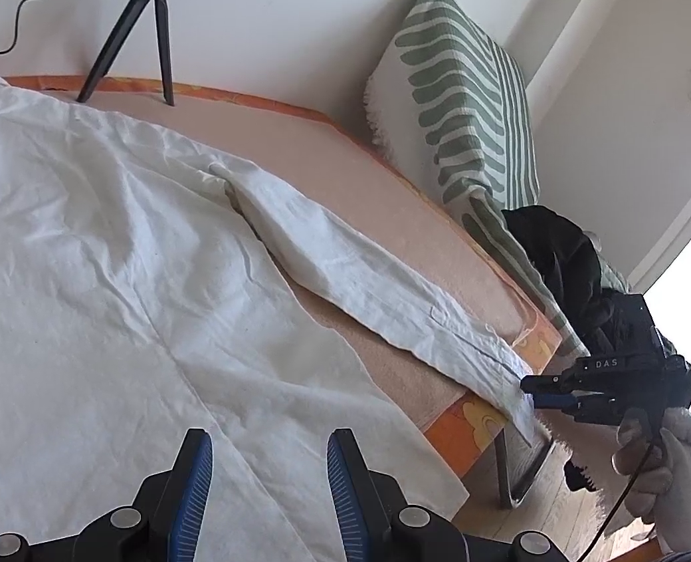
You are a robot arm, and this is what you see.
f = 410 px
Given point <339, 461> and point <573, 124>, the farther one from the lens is point <573, 124>.
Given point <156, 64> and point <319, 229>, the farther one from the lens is point <156, 64>.
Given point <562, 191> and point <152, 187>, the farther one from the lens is point <562, 191>.
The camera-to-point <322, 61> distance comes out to seventy-one centimetres.
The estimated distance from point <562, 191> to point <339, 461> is one hundred forty-six centimetres.
